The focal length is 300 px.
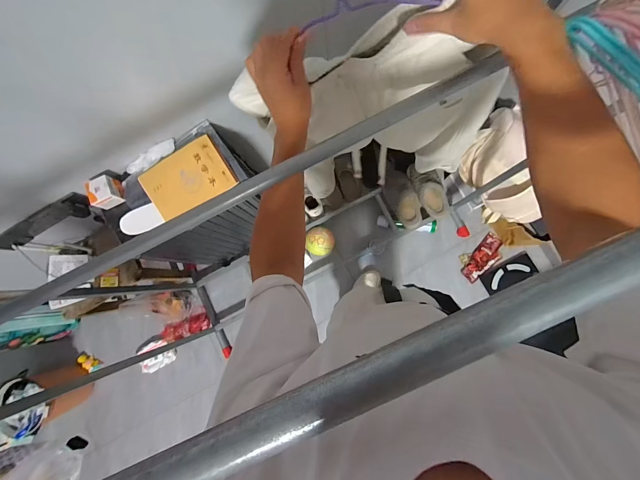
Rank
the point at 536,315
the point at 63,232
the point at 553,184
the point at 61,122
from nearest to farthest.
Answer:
the point at 536,315 → the point at 553,184 → the point at 61,122 → the point at 63,232

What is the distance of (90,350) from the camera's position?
1696 mm

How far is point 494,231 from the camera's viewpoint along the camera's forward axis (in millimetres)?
1543

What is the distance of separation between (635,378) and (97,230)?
149.0 cm

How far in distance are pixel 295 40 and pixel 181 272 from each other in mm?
1421

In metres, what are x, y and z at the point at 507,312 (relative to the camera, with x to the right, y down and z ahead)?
(0.112, 0.043, 0.181)

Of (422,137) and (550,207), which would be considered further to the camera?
(422,137)

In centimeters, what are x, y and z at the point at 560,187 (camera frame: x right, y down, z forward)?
(25.0, -5.5, 31.4)

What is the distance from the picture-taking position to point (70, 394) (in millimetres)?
1547

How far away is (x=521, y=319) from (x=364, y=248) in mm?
1401

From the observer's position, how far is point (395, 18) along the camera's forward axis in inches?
16.92

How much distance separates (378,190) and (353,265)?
0.405m

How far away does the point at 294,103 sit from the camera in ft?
1.442

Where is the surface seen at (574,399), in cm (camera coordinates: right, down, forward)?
(18.7, 11.7, 22.2)

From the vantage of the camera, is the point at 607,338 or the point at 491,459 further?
the point at 607,338

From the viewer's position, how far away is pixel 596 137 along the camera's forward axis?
293 millimetres

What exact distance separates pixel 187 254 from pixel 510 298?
1427mm

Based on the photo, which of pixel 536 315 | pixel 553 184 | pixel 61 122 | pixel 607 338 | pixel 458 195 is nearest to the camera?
pixel 536 315

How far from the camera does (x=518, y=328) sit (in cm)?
17.7

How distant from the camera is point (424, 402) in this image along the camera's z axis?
230 millimetres

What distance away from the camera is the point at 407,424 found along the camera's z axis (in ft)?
0.709

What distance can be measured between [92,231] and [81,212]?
0.189 meters

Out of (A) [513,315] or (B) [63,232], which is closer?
(A) [513,315]
